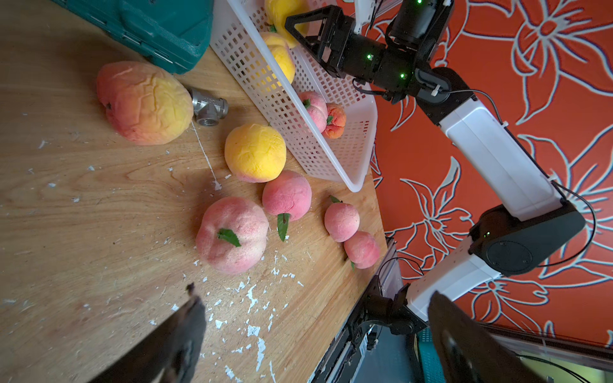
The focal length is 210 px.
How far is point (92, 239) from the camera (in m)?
0.204
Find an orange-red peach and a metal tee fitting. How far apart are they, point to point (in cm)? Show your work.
Orange-red peach: at (142, 102), depth ≈ 19.2 cm
Metal tee fitting: at (209, 107), depth ≈ 28.1 cm
Difference in the image plane ≈ 3.2 cm
Depth difference = 28.1 − 19.2 = 8.9 cm
Straight-line distance = √(difference in the image plane² + depth difference²) = √(3.2² + 8.9²) = 9.5 cm
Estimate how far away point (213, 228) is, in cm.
24.8
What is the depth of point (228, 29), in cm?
27.8
